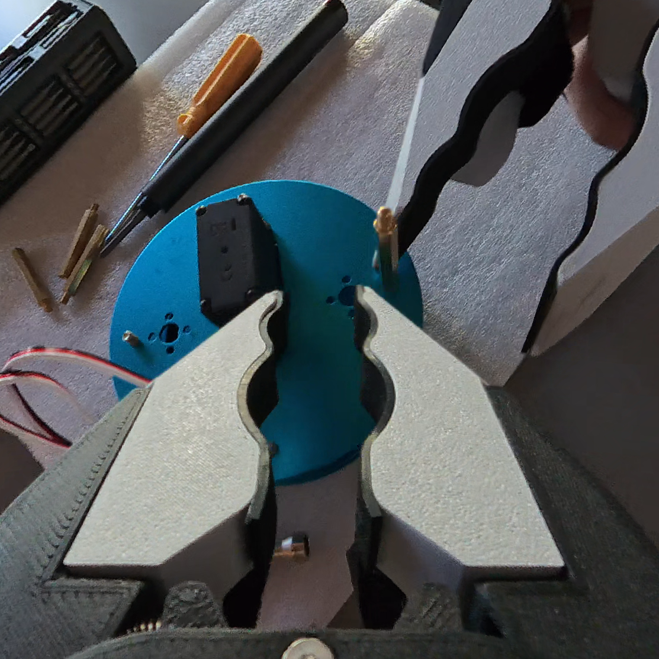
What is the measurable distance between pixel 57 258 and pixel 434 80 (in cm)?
21.3

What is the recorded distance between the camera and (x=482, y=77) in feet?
0.481

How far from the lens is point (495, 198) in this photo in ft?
0.737

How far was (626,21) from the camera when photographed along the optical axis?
15.2 centimetres

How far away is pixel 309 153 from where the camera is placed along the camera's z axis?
0.252 metres

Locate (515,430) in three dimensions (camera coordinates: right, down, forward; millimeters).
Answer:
(33, 18, 85)

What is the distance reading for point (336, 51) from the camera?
0.274 m

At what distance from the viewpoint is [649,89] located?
0.408 ft

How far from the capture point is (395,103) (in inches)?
10.02

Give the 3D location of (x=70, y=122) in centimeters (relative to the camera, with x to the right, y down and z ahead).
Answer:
(-15.7, -12.5, 28.9)

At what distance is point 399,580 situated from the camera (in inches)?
2.88

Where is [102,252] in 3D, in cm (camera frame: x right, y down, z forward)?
(-11.7, -3.9, 24.4)

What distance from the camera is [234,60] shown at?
26.6 centimetres
